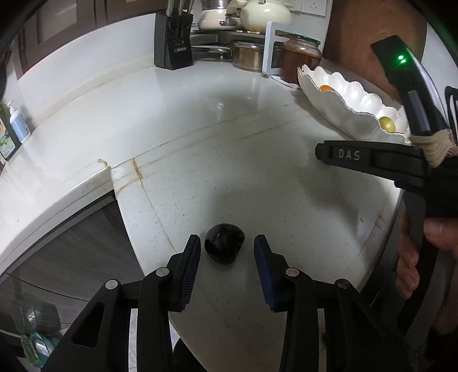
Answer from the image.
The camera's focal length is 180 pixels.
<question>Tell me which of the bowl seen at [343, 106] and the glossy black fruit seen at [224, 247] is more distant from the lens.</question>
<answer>Measured from the camera, the farther of the bowl seen at [343, 106] and the glossy black fruit seen at [224, 247] is the bowl.</answer>
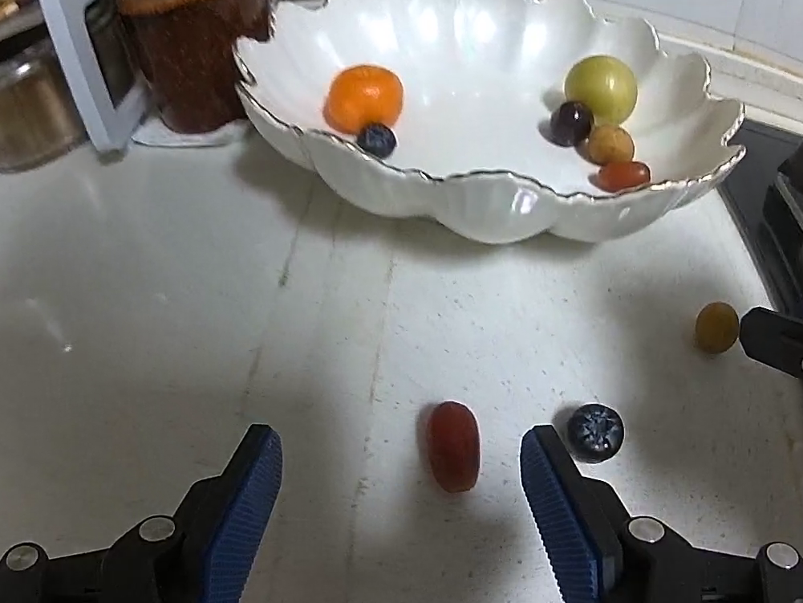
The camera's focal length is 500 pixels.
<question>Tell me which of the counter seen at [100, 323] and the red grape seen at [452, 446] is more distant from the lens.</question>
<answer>Measured from the camera, the farther of the counter seen at [100, 323] and the red grape seen at [452, 446] is the counter.</answer>
